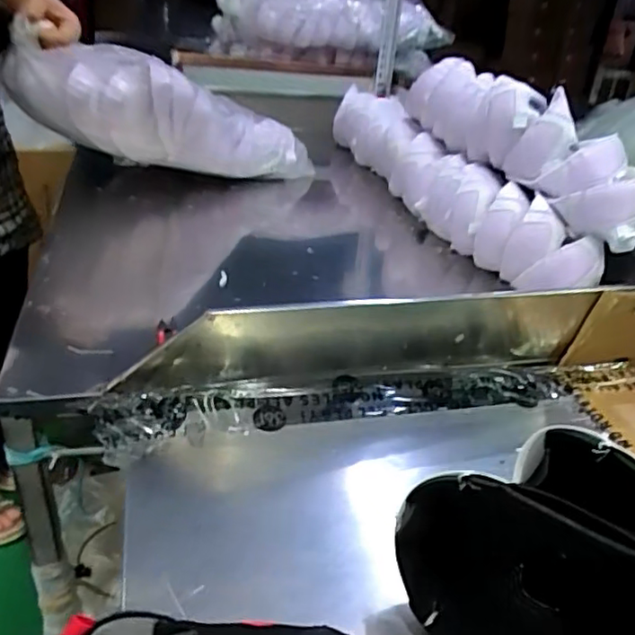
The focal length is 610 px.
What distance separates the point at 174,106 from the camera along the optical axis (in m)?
1.065

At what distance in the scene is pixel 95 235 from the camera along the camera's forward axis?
3.967ft

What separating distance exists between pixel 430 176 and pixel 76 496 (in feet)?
3.221

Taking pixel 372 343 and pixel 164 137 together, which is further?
pixel 164 137

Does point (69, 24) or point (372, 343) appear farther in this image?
point (69, 24)

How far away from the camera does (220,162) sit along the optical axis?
1.263 m

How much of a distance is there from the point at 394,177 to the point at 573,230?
20.31 inches

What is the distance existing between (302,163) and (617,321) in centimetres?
83.7

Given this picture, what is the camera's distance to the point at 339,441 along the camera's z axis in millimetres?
603

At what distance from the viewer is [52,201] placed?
7.051 ft

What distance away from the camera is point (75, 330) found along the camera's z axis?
124.9 centimetres

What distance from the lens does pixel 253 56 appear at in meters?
1.875

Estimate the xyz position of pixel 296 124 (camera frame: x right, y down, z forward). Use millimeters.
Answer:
(-60, -562, 1782)

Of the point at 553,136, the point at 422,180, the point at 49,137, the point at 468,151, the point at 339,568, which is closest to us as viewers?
the point at 339,568

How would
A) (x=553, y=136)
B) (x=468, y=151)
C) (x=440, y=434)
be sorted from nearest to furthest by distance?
(x=440, y=434) → (x=553, y=136) → (x=468, y=151)

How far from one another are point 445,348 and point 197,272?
0.579 meters

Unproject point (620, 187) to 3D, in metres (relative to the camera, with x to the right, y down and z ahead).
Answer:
(0.403, -0.174, 0.801)

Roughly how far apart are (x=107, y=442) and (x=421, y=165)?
78.9 centimetres

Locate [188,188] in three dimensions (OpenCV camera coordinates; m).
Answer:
(-0.267, -0.267, 1.269)

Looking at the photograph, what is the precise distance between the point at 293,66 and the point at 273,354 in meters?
1.316

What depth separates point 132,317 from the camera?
1.218 meters

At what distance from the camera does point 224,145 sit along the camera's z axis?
4.080 feet
